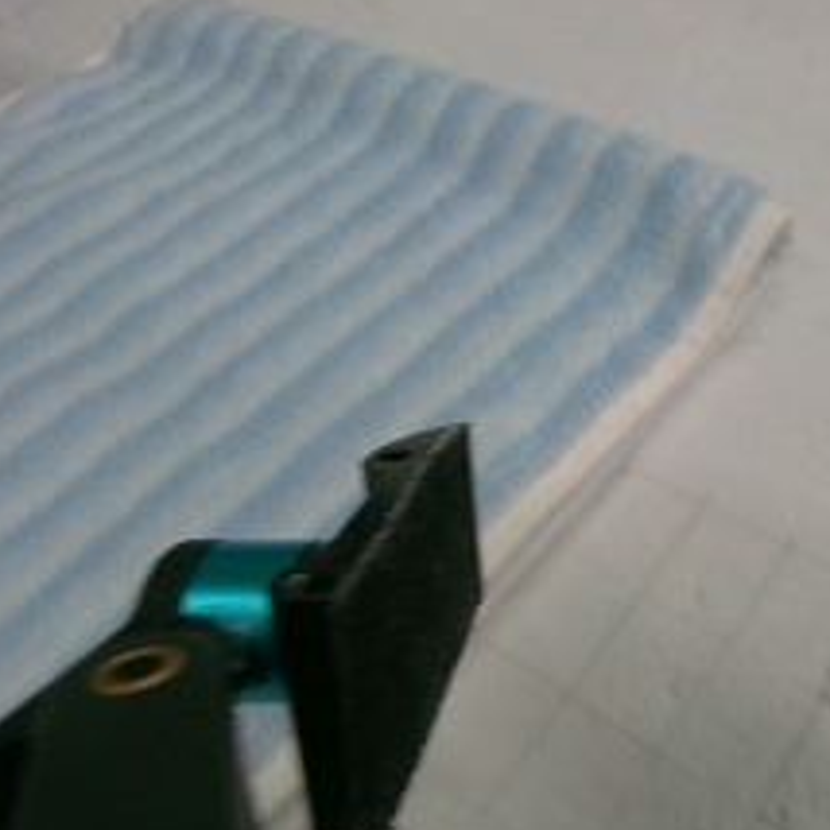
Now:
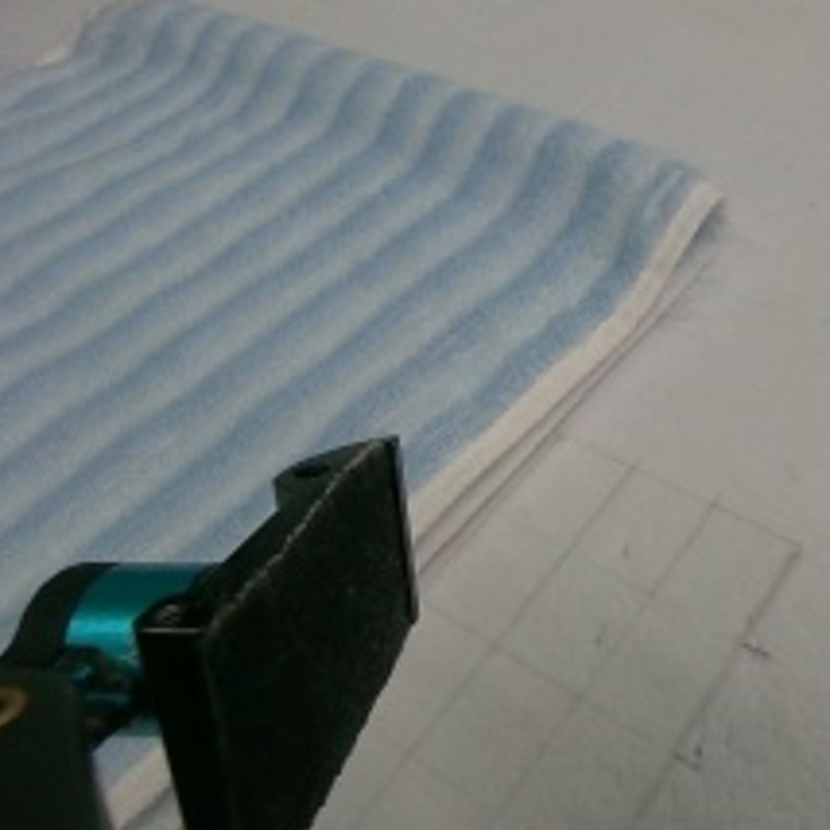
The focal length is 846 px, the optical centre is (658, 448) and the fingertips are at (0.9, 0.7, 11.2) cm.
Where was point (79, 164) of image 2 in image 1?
[123, 177]
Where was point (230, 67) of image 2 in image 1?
[274, 73]
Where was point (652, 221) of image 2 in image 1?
[717, 242]
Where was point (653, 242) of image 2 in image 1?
[719, 264]
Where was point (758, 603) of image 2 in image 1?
out of view
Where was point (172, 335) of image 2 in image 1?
[225, 360]
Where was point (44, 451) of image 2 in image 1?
[101, 484]
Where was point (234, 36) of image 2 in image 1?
[276, 41]
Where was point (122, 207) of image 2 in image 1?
[169, 223]
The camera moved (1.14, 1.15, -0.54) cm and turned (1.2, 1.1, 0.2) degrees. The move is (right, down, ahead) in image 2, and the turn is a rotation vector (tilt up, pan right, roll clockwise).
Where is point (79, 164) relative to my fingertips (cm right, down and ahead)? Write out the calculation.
Same point in image 1: (123, 177)
Lens distortion: small
Without the rotation = (123, 177) rotated by (-1.2, -1.1, -0.2) degrees = (103, 195)
Parallax in y = 195 - 164 = 31 px
Pixels from centre = 195 - 448 = -253 px
Depth = (focal length * move down - pixels from centre * move ahead) / parallax = (846 * 1.15 - (-253) * (-0.54)) / 31 = (972.9 - 136.62) / 31 = 836.28 / 31 = 27.0 cm
Right of the camera ~ -18.7 cm
Down from the camera ~ -9.2 cm
Offset = (right, down, depth) - fingertips = (-18.7, -9.2, 27.0) - (0.9, 0.7, 11.2) = (-19.6, -9.9, 15.8) cm
Between the fingers? no
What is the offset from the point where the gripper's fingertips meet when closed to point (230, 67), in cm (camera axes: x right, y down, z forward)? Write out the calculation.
Same point in image 1: (274, 73)
Lens distortion: small
Without the rotation = (274, 73) rotated by (-1.2, -1.1, -0.2) degrees = (257, 92)
Parallax in x = 257 - 230 = 27 px
Pixels from centre = 257 - 658 = -401 px
Depth = (focal length * move right - pixels from centre * move ahead) / parallax = (846 * 1.14 - (-401) * (-0.54)) / 27 = (964.44 - 216.54) / 27 = 747.9 / 27 = 27.7 cm
Right of the camera ~ -14.1 cm
Down from the camera ~ -12.6 cm
Offset = (right, down, depth) - fingertips = (-14.1, -12.6, 27.7) - (0.9, 0.7, 11.2) = (-15.0, -13.3, 16.5) cm
Between the fingers? no
